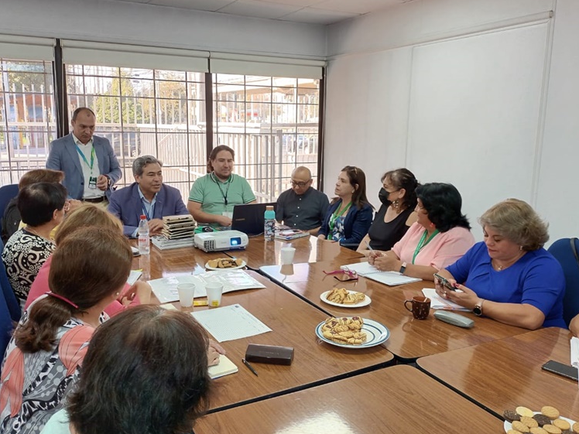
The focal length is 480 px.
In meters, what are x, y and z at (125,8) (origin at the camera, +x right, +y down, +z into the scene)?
(-1.53, -1.95, 4.49)

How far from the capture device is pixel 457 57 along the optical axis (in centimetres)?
408

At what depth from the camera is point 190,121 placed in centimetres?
529

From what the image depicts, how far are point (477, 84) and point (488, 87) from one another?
99 mm

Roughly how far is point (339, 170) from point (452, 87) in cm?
174

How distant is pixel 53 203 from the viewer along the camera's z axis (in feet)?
7.09

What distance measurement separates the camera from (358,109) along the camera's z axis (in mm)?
5257

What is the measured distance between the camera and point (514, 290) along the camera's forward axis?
2.00 metres

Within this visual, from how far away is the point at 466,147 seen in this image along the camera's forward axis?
4054mm

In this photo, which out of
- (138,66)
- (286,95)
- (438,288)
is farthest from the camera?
(286,95)

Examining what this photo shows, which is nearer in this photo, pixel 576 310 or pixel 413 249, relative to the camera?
pixel 576 310

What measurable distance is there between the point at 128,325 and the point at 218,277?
1.55 m

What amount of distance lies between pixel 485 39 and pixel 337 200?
5.71 ft

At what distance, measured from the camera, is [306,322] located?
1.84m

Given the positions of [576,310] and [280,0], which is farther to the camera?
[280,0]

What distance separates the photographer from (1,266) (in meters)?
2.28

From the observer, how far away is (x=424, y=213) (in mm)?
2603

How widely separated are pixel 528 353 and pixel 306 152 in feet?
15.1

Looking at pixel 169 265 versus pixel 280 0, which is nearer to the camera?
pixel 169 265

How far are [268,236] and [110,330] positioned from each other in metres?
2.49

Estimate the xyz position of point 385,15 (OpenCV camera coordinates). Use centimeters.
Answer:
(94, -198, 476)

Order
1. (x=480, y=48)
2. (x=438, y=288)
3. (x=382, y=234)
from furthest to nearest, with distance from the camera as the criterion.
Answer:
(x=480, y=48) → (x=382, y=234) → (x=438, y=288)

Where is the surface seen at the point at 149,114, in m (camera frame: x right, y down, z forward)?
(-1.48, -1.09, 5.07)
